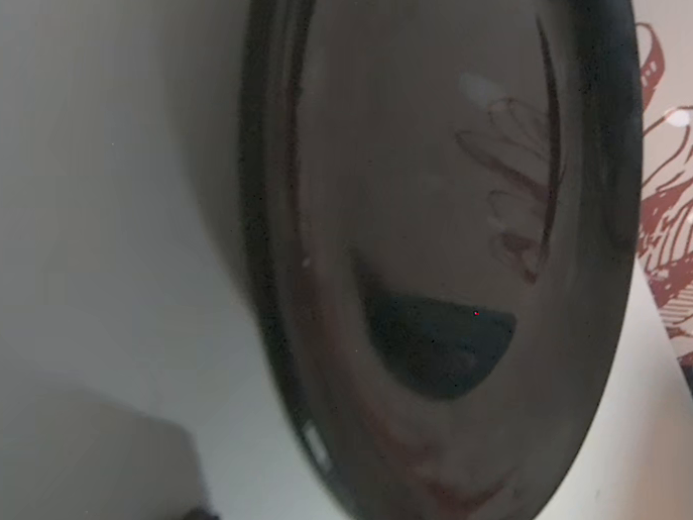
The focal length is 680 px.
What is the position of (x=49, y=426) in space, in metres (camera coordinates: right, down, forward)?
(-0.032, 0.017, 0.089)

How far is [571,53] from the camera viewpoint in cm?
17.0

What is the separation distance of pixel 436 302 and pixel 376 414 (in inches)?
1.18

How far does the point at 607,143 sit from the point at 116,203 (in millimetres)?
141

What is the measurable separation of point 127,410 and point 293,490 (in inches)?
1.45

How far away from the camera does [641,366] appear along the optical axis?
26.8 centimetres

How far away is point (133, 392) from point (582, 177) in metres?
0.132

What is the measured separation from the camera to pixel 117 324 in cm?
9.3

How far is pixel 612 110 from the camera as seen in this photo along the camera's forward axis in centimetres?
18.3

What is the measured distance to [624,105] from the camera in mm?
184

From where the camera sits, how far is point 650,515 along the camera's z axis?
287mm

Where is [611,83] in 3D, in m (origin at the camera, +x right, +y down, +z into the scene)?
(0.076, -0.047, 0.180)

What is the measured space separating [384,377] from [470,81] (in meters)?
0.061

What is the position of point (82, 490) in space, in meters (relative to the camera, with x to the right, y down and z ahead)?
(-0.030, 0.024, 0.093)

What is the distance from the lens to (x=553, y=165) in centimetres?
17.6

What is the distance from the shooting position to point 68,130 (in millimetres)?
86

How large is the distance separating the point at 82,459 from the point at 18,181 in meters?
0.032

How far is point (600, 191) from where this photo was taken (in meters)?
0.186
